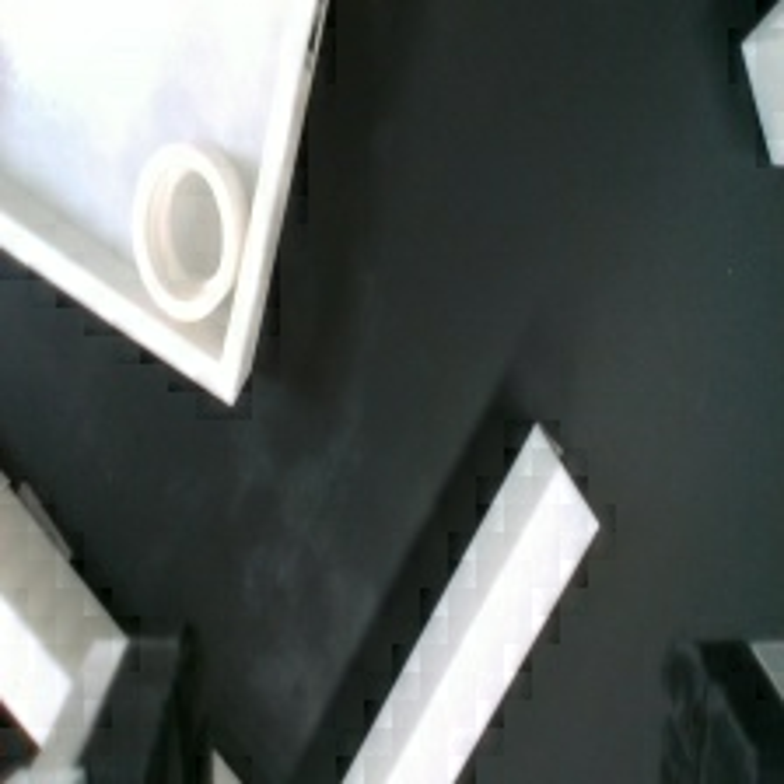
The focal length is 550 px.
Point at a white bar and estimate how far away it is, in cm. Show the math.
Location: (537, 530)
Edge pixels: (438, 602), (527, 650)
Size in pixels = sqrt((527 - 438)^2 + (650 - 602)^2) = 101 px
Actual size: about 3.8 cm
Distance from the camera = focal length * actual size / size in pixels = 550 * 3.8 / 101 = 20.7 cm
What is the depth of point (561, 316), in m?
0.219
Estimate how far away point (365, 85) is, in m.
0.204
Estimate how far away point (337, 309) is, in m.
0.214
